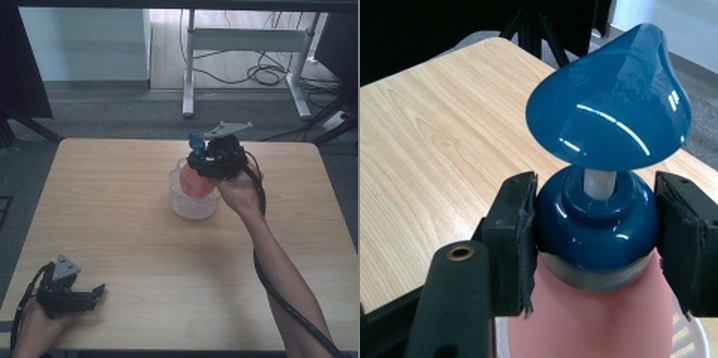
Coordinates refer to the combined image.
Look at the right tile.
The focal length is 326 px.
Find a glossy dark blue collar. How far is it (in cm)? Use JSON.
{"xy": [594, 219], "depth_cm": 7.5}
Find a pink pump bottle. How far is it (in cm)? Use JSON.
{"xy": [590, 316], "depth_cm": 8.9}
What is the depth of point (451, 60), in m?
0.480
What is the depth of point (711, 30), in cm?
142.3
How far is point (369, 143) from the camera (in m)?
0.365
